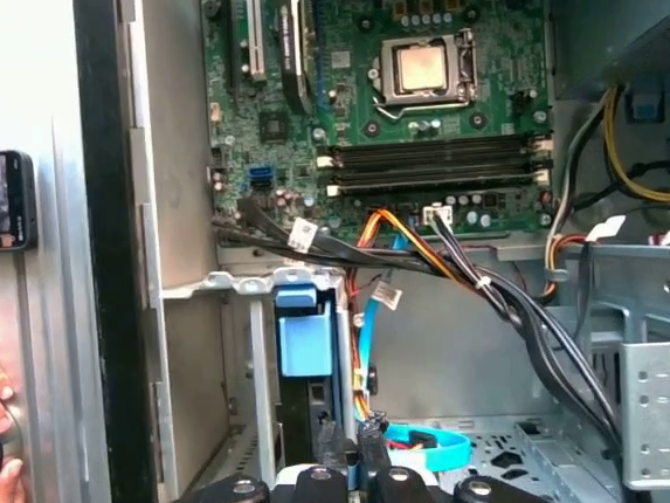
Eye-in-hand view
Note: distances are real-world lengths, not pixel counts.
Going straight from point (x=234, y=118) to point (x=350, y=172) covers 4 inches.
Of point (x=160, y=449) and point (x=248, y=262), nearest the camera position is point (x=160, y=449).
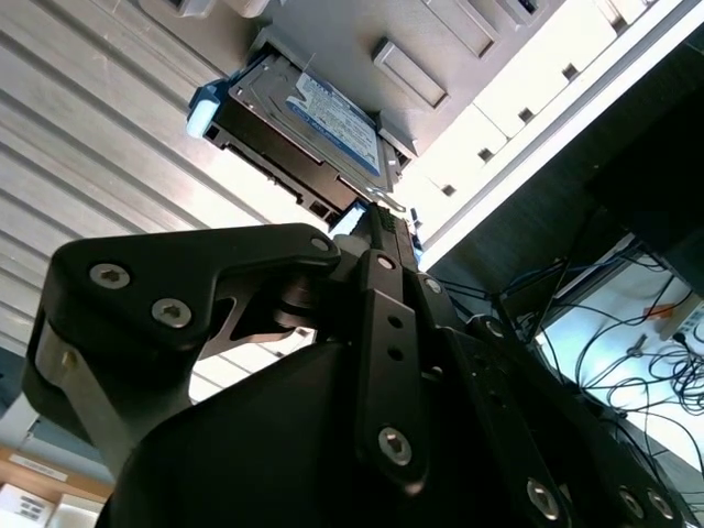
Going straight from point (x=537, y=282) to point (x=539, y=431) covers 52 inches.
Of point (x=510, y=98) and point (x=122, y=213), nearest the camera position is point (x=510, y=98).
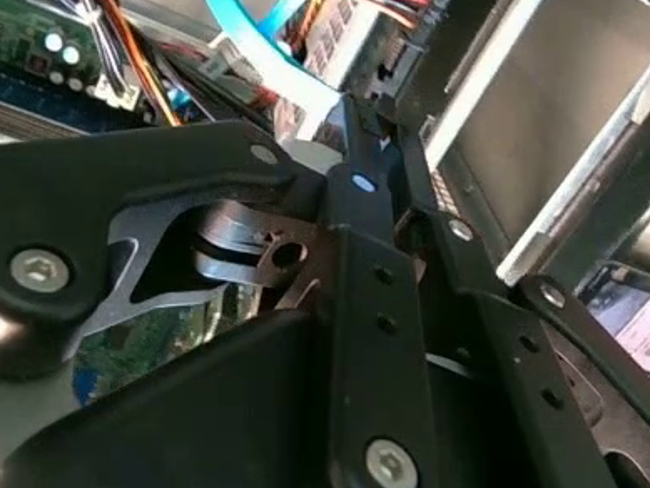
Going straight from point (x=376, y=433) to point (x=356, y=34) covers 6 inches.
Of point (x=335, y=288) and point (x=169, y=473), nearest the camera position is point (x=169, y=473).
